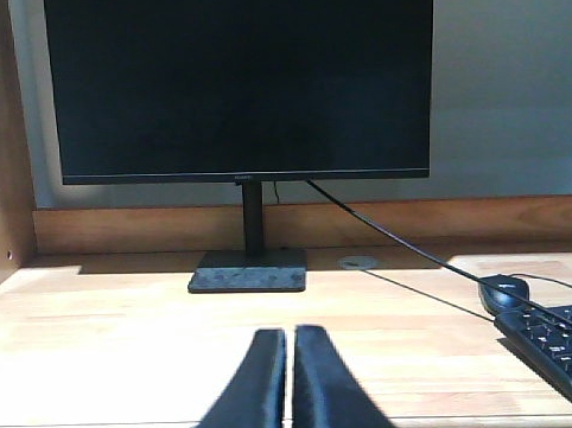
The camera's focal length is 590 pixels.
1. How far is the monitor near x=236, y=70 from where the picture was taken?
0.853 metres
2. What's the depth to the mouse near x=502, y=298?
0.775 metres
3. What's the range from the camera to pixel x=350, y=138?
0.878 metres
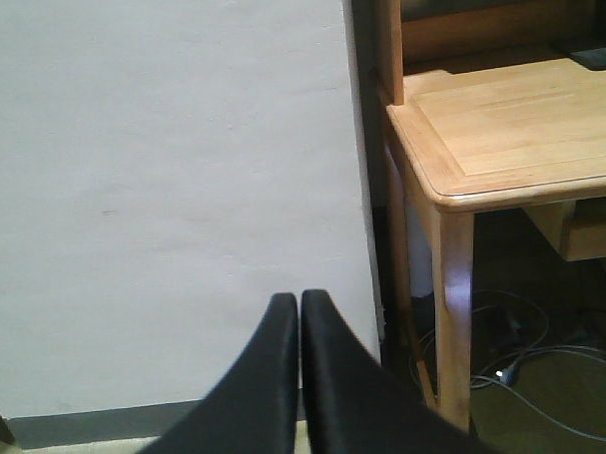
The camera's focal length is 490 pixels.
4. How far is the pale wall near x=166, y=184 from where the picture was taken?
0.850 metres
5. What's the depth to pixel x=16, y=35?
0.707 metres
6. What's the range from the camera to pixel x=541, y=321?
1.350 metres
